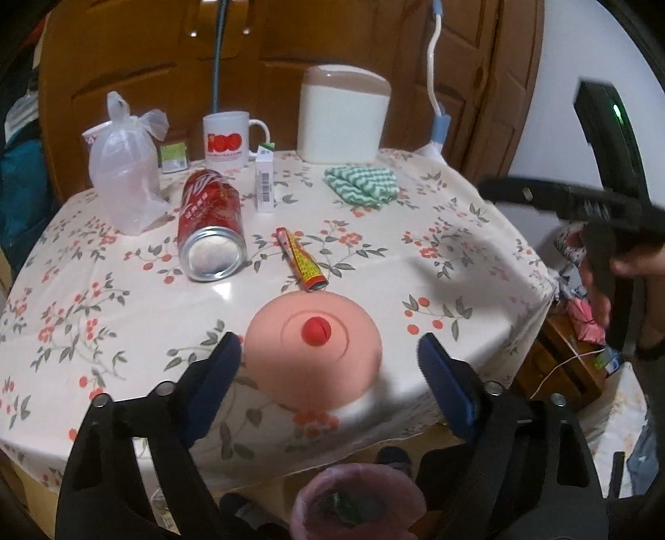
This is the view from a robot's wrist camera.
Does the white mug come after or before the image centre in a left-to-right scan?
Answer:
before
If the camera's view of one object were obstructed by the other after lining them up, which would be doing the obstructing, the white mug or the yellow-red wrapper?
Answer:
the yellow-red wrapper
In a depth image where larger numbers mean farther from the camera, which would have the larger value, the yellow-red wrapper or the white mug?
Answer:
the white mug
If the image were flipped so that left becomes right, which side of the white mug would the brown lid be on, left or right?
Answer:
left
Printing this photo line by line beginning at the top, would the yellow-red wrapper start printing earlier than the white mug?
Answer:
no
